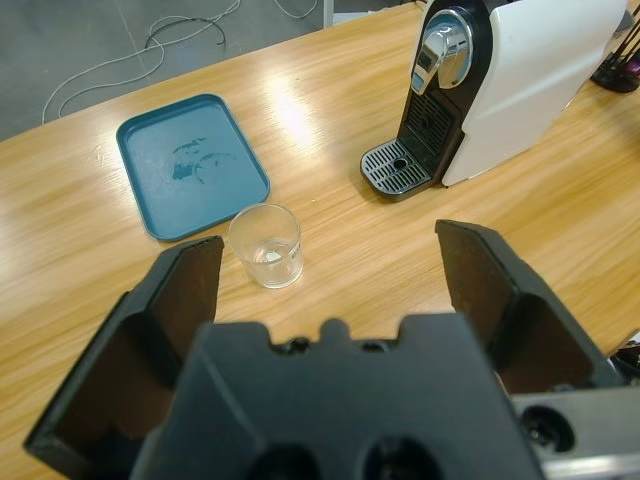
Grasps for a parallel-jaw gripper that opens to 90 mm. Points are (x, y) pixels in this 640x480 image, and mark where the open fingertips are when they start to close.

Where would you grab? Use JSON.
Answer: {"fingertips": [[228, 256], [303, 228]]}

